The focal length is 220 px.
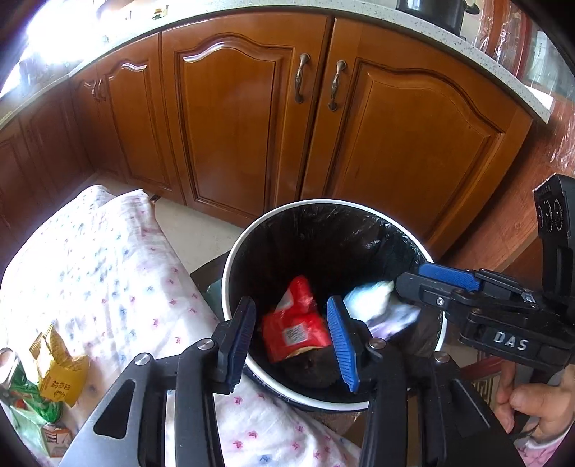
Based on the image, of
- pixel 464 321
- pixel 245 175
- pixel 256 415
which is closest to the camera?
pixel 464 321

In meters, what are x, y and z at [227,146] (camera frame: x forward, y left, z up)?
(0.559, 0.176, 0.275)

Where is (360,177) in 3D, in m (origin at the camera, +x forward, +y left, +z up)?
(0.495, -0.166, 0.161)

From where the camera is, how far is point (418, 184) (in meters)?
0.446

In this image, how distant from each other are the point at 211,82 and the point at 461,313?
0.628m

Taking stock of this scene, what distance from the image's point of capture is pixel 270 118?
45.5 centimetres

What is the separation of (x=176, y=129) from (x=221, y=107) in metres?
0.212

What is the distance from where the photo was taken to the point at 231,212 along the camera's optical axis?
762 millimetres

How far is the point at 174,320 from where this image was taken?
16.2 cm

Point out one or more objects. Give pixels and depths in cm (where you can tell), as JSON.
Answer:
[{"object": "creased yellow carton", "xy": [63, 374]}, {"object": "glossy wooden cabinet doors", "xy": [230, 119], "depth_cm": 48.9}, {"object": "metal can", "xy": [9, 363]}, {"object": "shiny red snack packet", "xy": [297, 323]}, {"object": "green packet", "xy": [53, 411]}]

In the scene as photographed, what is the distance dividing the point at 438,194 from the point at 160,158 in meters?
0.916

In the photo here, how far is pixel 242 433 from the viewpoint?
0.378ft

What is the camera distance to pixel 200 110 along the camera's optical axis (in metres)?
0.493

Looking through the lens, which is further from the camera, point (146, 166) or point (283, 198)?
point (146, 166)

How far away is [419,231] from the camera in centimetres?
53.2

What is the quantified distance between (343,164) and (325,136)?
0.265 ft

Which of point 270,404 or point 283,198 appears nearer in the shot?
point 270,404

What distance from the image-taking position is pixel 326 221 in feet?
0.765
